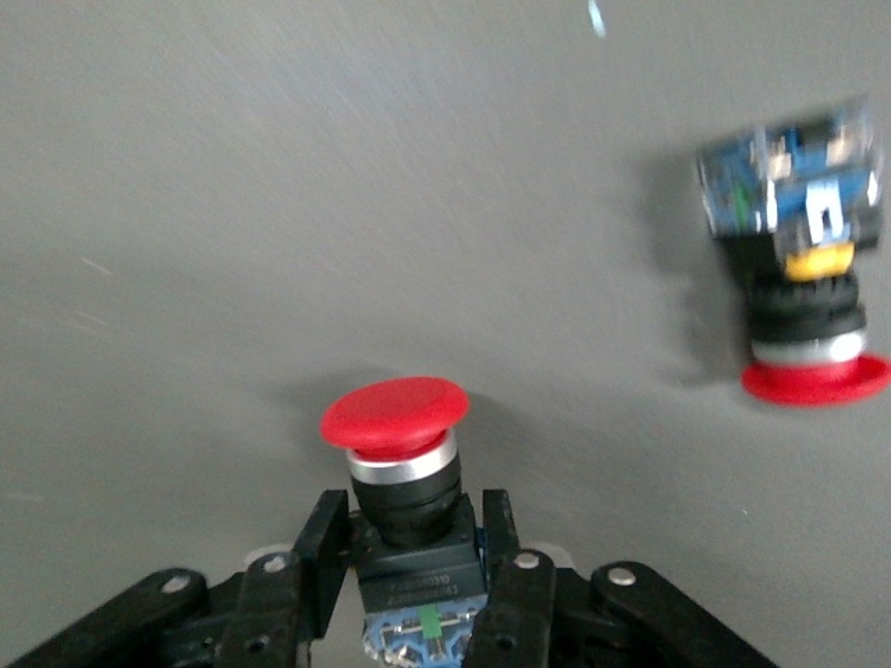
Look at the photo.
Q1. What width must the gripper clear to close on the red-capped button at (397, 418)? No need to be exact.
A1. 4 cm

